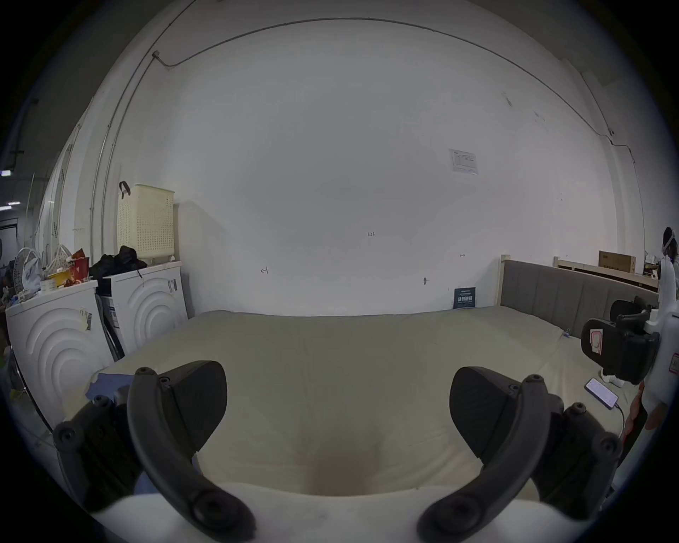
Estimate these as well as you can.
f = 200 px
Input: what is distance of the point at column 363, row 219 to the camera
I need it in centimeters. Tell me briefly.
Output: Looks like 111.1 cm.
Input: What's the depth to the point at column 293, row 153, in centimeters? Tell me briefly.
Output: I'd say 105.9 cm.
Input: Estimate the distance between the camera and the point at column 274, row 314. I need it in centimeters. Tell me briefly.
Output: It's roughly 119.6 cm from the lens.
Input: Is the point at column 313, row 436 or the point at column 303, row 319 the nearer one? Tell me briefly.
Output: I'd say the point at column 313, row 436.
